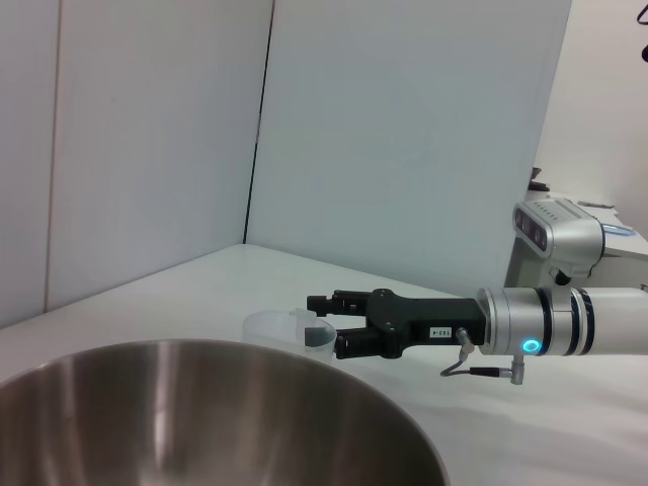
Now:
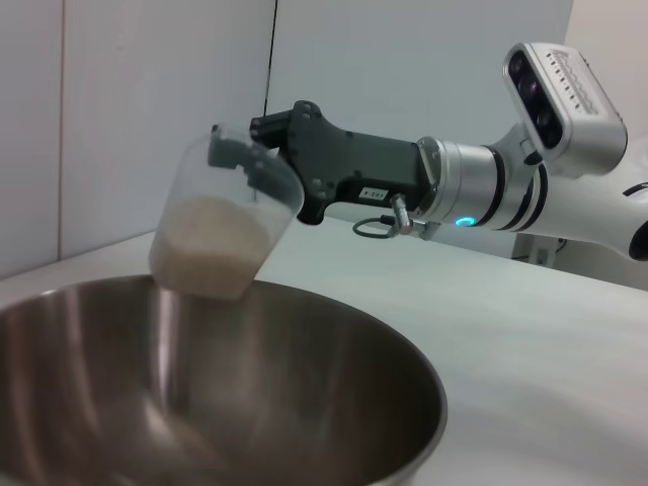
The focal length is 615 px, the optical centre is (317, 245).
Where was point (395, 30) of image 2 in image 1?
[386, 76]
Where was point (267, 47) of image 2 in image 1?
[259, 90]
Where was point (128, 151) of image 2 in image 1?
[119, 197]
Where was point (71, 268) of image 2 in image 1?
[59, 320]
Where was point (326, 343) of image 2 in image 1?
[331, 411]
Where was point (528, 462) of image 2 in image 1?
out of view
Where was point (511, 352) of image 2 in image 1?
[512, 408]
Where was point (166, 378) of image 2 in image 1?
[163, 449]
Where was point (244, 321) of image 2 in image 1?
[245, 386]
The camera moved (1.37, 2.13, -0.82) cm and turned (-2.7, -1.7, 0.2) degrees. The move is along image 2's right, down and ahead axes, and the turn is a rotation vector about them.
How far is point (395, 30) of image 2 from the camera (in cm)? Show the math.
Match in image 1: (386, 76)
Lens distortion: small
Without the rotation = (386, 76) rotated by (2.7, 1.7, -0.2) degrees = (405, 43)
Disparity in y = 43 − 30 = 13 px
Pixels from centre = 43 − 245 = -202 px
Depth = (focal length × move down − pixels from centre × move ahead) ÷ disparity = (615 × 2.13 − (-202) × (-0.82)) ÷ 13 = (1309.95 − 165.64) ÷ 13 = 1144.31 ÷ 13 = 88.0 cm
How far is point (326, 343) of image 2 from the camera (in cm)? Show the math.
Match in image 1: (331, 411)
Lens distortion: small
Without the rotation = (331, 411) rotated by (2.7, 1.7, -0.2) degrees = (350, 380)
Disparity in y = 380 − 343 = 37 px
Pixels from centre = 380 − 245 = 135 px
Depth = (focal length × move down − pixels from centre × move ahead) ÷ disparity = (615 × 2.13 − 135 × (-0.82)) ÷ 37 = (1309.95 − (-110.7)) ÷ 37 = 1420.65 ÷ 37 = 38.4 cm
